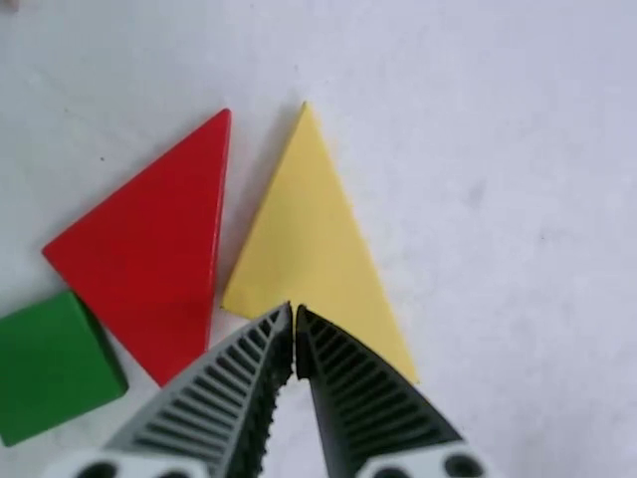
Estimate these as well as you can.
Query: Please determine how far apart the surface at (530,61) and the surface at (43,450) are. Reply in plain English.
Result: From the surface at (530,61) to the surface at (43,450) it is 18.7 centimetres.
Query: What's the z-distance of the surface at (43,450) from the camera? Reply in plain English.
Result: Looking through the camera, the surface at (43,450) is about 13.3 centimetres away.
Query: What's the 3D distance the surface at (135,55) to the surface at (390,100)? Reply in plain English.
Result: Straight-line distance, the surface at (135,55) to the surface at (390,100): 7.5 centimetres.
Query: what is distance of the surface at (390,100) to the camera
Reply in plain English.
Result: From where the picture was taken, the surface at (390,100) is about 13.6 centimetres away.
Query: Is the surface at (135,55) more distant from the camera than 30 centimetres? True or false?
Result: False
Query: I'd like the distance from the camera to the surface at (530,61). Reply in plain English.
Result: The distance between the camera and the surface at (530,61) comes out to 14.0 centimetres.
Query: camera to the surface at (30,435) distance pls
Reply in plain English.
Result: The surface at (30,435) is at a depth of 12.3 centimetres.
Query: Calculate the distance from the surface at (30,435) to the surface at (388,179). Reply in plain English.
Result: Measured point to point, the surface at (30,435) and the surface at (388,179) are 12.4 centimetres apart.
